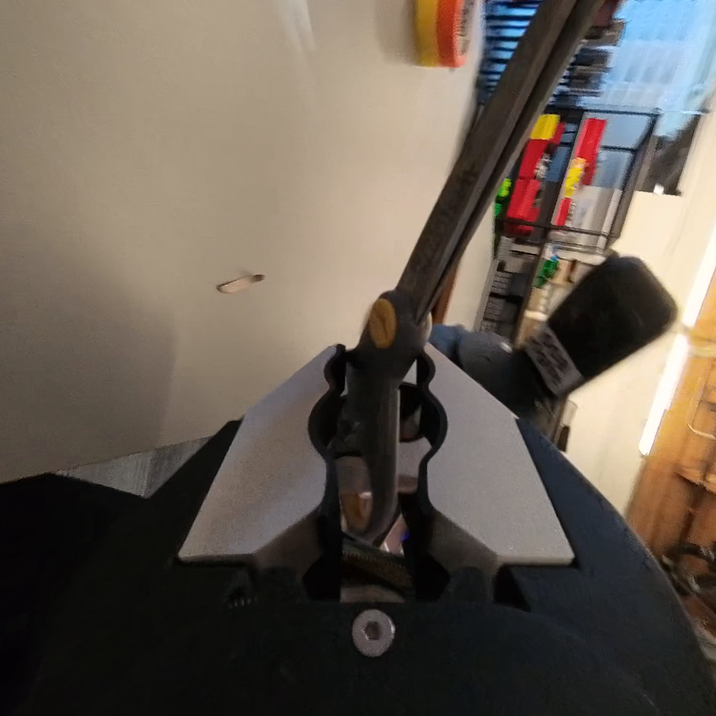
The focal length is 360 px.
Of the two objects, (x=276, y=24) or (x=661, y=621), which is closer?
(x=661, y=621)

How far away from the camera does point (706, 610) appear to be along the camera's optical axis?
111.72 inches

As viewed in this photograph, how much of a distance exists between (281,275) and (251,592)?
1.010 feet

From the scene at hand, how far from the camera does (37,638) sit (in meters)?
0.201

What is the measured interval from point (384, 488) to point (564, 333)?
0.412 feet

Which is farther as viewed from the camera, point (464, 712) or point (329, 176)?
point (329, 176)

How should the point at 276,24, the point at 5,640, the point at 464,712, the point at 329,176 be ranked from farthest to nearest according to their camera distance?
1. the point at 329,176
2. the point at 276,24
3. the point at 5,640
4. the point at 464,712

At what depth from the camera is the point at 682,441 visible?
12.229 feet

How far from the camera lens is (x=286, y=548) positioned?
0.066 m

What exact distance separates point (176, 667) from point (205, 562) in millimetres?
18

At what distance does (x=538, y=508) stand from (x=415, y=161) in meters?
0.630

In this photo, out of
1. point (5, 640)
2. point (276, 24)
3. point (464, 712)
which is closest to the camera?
point (464, 712)

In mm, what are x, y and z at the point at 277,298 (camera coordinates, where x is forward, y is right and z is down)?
(348, -73, -54)

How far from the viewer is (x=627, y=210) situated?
3.722m

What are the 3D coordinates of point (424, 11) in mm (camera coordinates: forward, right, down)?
(446, 81, -403)

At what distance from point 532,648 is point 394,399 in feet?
0.277

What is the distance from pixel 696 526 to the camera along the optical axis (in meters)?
3.492

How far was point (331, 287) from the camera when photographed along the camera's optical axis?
441mm

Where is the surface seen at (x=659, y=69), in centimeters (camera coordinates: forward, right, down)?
(383.6, 322.8, -305.9)

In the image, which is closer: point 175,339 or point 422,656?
point 422,656

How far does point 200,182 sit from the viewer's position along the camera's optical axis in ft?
0.798

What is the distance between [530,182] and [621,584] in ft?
15.000

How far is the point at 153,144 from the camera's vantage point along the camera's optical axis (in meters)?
0.211
